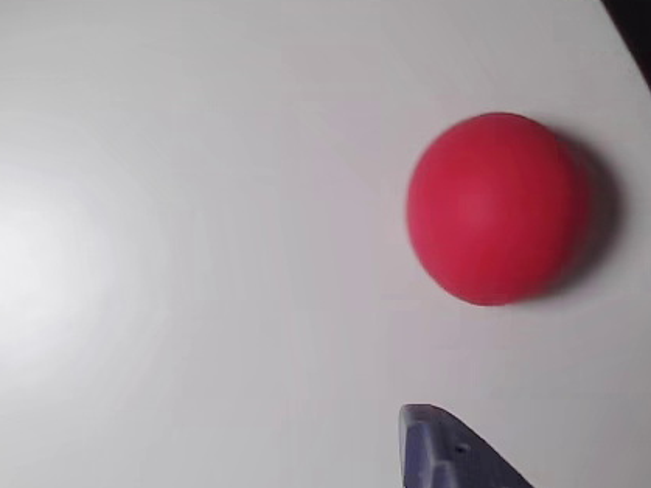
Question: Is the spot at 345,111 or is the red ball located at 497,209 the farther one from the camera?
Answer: spot at 345,111

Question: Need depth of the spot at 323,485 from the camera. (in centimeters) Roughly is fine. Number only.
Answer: 29

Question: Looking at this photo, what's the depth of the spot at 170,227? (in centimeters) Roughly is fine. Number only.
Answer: 30

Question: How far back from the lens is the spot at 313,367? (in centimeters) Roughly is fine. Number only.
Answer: 30

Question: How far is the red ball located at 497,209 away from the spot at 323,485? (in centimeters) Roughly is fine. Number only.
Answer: 12

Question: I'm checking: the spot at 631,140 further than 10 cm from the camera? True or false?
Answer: True.

